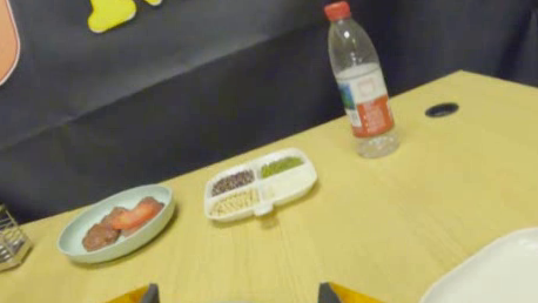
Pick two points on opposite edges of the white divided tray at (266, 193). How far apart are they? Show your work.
Real size ≈ 16.7 cm
Edges: (204, 208), (312, 165)
Size in pixels = √((312 − 204)² + (208 − 165)²) = 116 px
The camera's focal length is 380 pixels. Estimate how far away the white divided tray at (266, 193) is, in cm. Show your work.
Depth = focal length × real size ÷ size in pixels = 380 × 16.7 ÷ 116 = 54.7 cm
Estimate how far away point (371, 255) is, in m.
0.317
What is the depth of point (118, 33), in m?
0.779
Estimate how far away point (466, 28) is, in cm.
82.0
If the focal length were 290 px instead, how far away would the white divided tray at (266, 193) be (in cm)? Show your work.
Depth = focal length × real size ÷ size in pixels = 290 × 16.7 ÷ 116 = 41.8 cm
